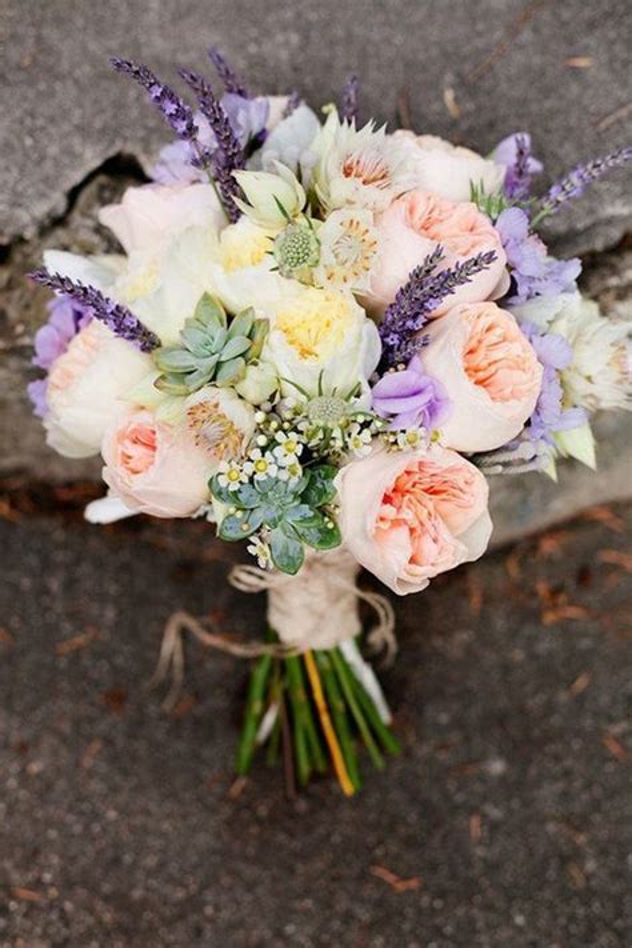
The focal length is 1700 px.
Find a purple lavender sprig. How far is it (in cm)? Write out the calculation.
Location: (223, 139)
Opposite edges: (196, 74), (236, 219)
Span in the image = sqrt((236 - 196)^2 + (219 - 74)^2) = 150 px
Physical span: about 6.9 cm
Depth = focal length * physical span / span in the image = 1700 * 6.9 / 150 = 78.2 cm
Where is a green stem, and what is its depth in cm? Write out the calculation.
Location: (339, 718)
Opposite edges: (320, 652), (359, 788)
Span in the image = sqrt((359 - 320)^2 + (788 - 652)^2) = 141 px
Physical span: about 8.6 cm
Depth = focal length * physical span / span in the image = 1700 * 8.6 / 141 = 103.7 cm
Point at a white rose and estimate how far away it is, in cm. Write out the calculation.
Location: (90, 388)
Opposite edges: (60, 454), (115, 336)
Span in the image = sqrt((115 - 60)^2 + (454 - 336)^2) = 130 px
Physical span: about 6.2 cm
Depth = focal length * physical span / span in the image = 1700 * 6.2 / 130 = 81.1 cm
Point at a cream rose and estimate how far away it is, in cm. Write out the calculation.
Location: (412, 515)
Opposite edges: (340, 514), (488, 515)
Span in the image = sqrt((488 - 340)^2 + (515 - 514)^2) = 148 px
Physical span: about 6.8 cm
Depth = focal length * physical span / span in the image = 1700 * 6.8 / 148 = 78.1 cm
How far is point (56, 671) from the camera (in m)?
1.10
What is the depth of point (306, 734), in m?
1.06
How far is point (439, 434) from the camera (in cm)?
78.1
